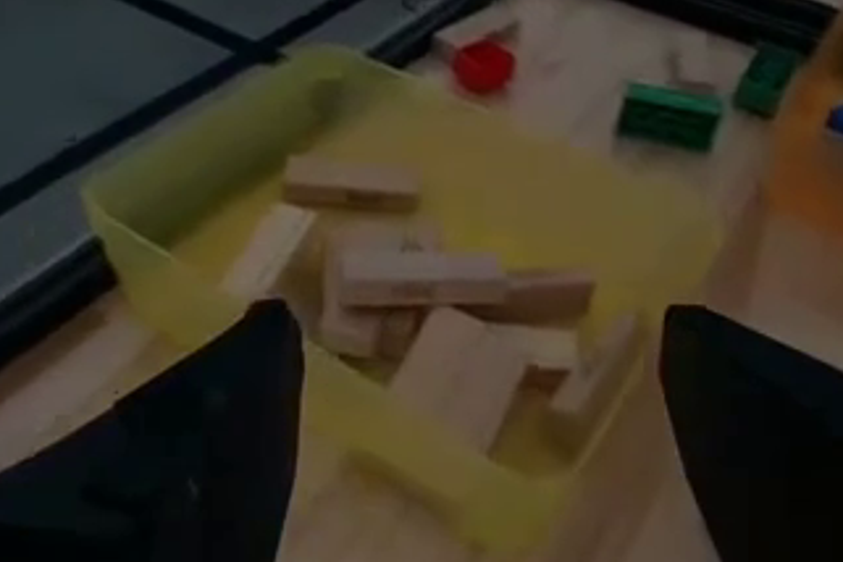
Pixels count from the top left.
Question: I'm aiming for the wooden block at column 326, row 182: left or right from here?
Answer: left

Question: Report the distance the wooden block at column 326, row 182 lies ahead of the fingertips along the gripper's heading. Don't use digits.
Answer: thirty-six centimetres

